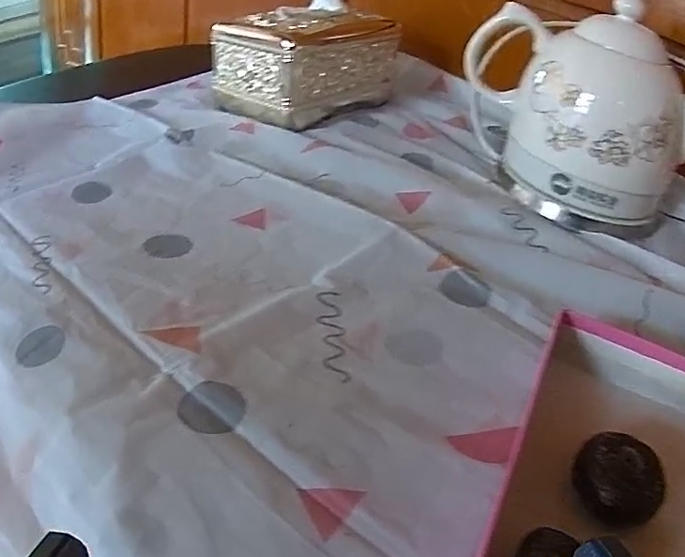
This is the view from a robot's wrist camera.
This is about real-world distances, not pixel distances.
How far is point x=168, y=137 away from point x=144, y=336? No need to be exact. 10 inches
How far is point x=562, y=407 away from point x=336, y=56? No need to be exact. 15 inches
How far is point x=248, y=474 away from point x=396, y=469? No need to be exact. 2 inches
